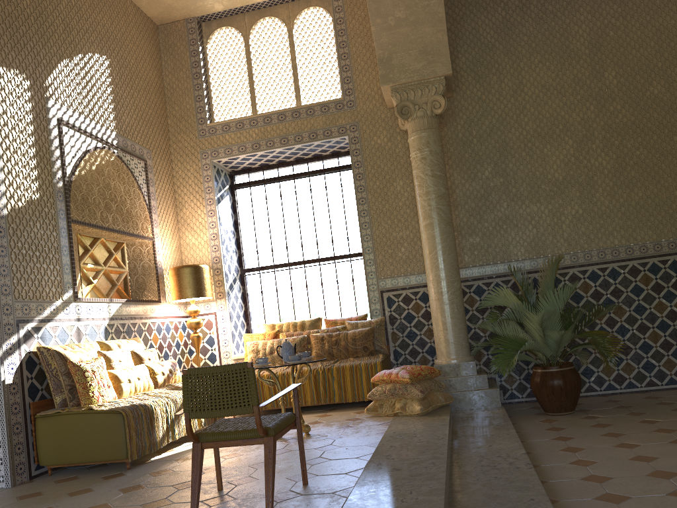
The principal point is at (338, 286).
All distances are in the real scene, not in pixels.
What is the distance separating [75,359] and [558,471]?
587 centimetres

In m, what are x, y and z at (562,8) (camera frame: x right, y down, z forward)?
(4.04, -5.01, 10.55)

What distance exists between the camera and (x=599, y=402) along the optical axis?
961 centimetres

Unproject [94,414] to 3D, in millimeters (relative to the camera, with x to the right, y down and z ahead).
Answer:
(-2896, 1517, 6958)

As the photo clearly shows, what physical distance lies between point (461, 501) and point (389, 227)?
22.1 feet

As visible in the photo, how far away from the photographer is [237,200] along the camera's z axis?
1270cm

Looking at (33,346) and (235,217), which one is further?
(235,217)

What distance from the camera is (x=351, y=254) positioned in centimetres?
1210

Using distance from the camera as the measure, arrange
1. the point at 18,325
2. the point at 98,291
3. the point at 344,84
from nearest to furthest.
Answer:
the point at 18,325, the point at 98,291, the point at 344,84

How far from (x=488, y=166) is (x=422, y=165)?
1.48m

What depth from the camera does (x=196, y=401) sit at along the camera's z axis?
4.79 meters

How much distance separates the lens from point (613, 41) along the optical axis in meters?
10.4

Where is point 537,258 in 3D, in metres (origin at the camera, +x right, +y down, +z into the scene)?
(3.55, -0.51, 10.46)

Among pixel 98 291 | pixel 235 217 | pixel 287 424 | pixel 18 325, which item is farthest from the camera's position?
pixel 235 217

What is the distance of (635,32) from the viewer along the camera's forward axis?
10.3 meters

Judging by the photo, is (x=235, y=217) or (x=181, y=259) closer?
(x=181, y=259)

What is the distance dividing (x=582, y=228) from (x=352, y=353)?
15.1ft

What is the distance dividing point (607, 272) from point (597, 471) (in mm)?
5227

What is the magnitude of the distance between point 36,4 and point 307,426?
7053mm

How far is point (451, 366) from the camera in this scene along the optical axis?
972 cm

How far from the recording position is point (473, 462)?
6149 millimetres

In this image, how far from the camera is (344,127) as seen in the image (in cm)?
1125

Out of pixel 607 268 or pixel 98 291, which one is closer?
pixel 98 291
